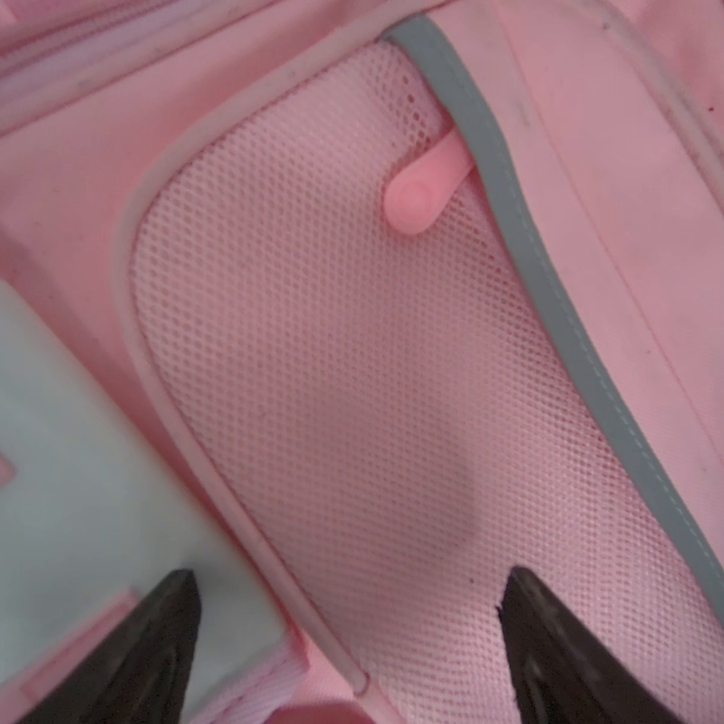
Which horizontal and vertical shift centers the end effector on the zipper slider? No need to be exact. Right: 17 millimeters and up: 77 millimeters.
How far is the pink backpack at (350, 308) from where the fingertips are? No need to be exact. 63 millimeters.
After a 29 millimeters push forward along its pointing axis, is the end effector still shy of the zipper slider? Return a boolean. True
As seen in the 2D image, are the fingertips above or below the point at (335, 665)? Above.
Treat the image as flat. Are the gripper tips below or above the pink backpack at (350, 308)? Below.
